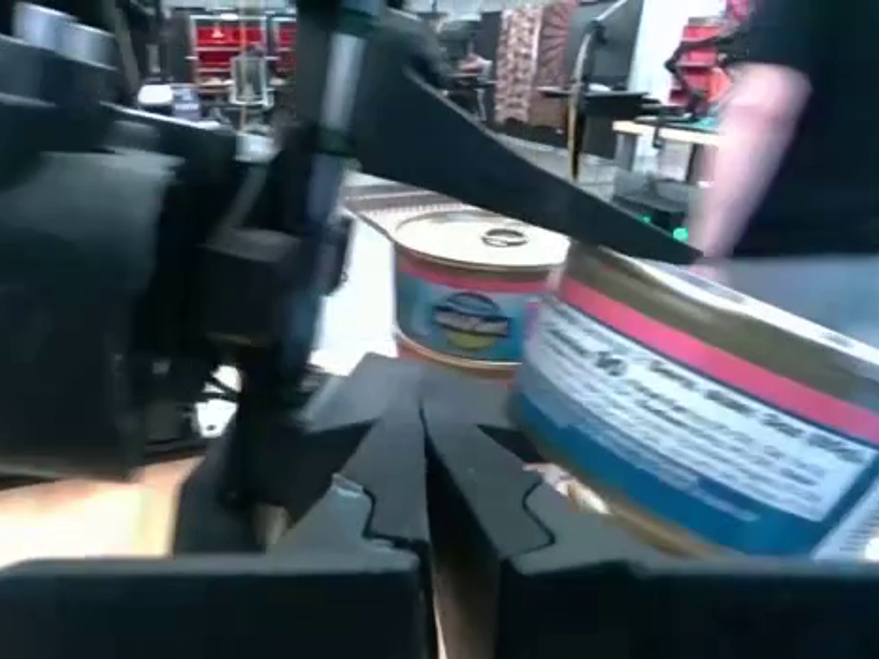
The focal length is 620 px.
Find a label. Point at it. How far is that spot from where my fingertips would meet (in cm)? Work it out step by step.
Where the fingertips would meet: pixel (410, 444), depth ≈ 10.9 cm
Label: pixel (463, 314), depth ≈ 24.6 cm
Forward = object depth − fingertip depth = 24.6 − 10.9 = 13.7 cm
Right of the fingertips ≈ 3.4 cm
Down from the fingertips ≈ -2.9 cm
Distance = √(forward² + right² + down²) = √(13.7² + 3.4² + (-2.9)²) = 14.4 cm
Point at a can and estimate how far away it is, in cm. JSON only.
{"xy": [757, 435], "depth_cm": 11.0}
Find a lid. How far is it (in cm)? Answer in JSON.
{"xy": [476, 238], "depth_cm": 26.0}
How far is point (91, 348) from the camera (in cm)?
9.6
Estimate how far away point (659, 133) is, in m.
3.196
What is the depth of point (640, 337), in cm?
12.0
